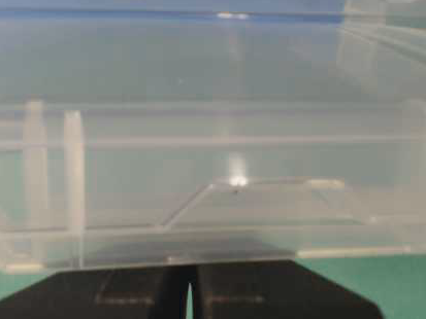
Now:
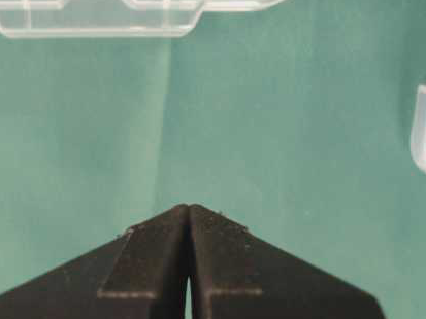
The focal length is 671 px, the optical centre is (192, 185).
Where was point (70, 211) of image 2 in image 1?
out of view
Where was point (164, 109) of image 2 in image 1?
out of view
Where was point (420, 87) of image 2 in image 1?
out of view
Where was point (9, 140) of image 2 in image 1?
out of view
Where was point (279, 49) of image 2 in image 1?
out of view
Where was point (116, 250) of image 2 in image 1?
on the gripper
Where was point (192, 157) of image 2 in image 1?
out of view
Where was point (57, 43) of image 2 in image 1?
out of view
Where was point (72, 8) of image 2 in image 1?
out of view
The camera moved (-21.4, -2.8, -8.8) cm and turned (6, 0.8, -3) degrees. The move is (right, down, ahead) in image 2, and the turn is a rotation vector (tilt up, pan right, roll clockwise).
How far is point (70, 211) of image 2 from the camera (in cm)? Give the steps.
Match in image 1: out of view, so can't triangulate
Depth by eye ≈ 32.2 cm
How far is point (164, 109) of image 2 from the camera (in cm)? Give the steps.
Match in image 1: out of view, so can't triangulate
Depth by eye ≈ 31.7 cm
